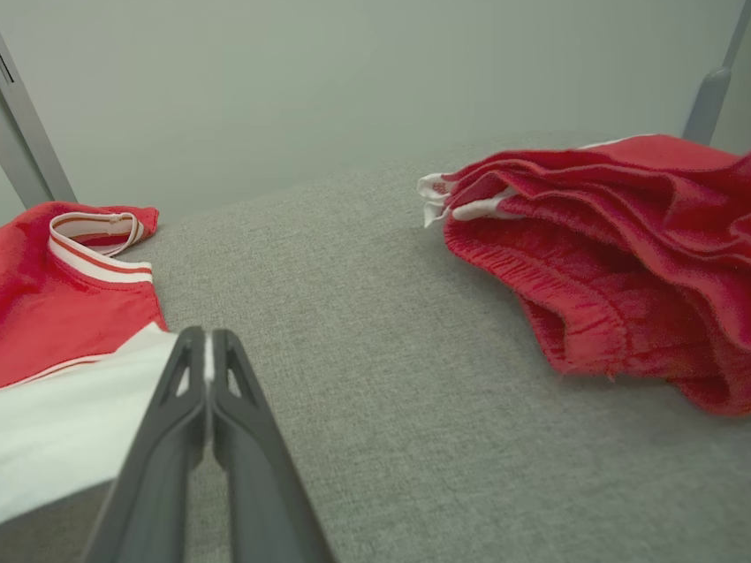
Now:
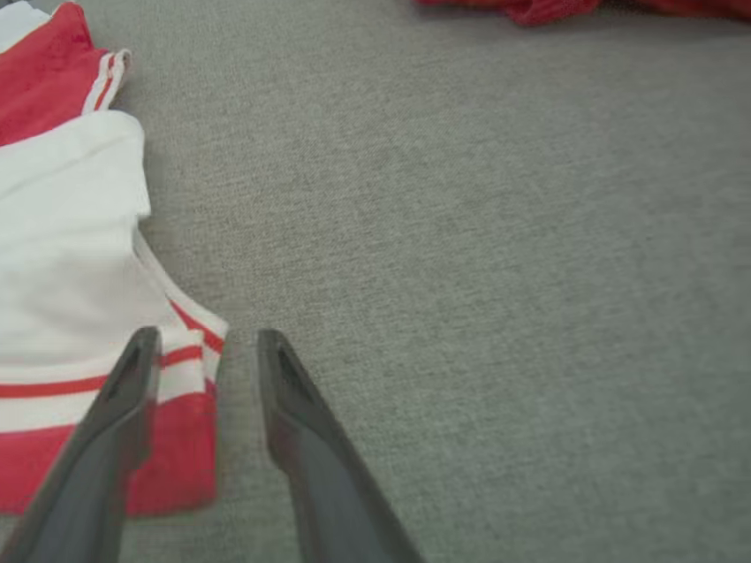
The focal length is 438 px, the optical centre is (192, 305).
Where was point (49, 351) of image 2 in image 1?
out of view
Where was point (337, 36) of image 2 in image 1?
[461, 413]
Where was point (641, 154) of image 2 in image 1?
out of view
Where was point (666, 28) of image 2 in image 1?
out of view
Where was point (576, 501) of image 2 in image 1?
out of view
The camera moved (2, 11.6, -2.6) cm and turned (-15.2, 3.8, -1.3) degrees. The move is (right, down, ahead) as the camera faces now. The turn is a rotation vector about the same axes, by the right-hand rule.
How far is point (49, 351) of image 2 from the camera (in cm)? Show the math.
Match in image 1: out of view, so can't triangulate
Estimated depth ≈ 12.7 cm
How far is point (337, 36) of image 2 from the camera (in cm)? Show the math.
Match in image 1: (461, 413)
Lens distortion: small
With the camera's turn undone = (461, 413) rotated by (15.2, -3.8, 1.3) degrees = (414, 298)
Parallax in y = 298 − 36 = 262 px
Pixels from centre = 298 − 305 = -7 px
Depth = (focal length × move down − pixels from centre × move ahead) ÷ parallax = (438 × 11.6 − (-7) × (-2.6)) ÷ 262 = (5080.8 − 18.2) ÷ 262 = 5062.6 ÷ 262 = 19.3 cm
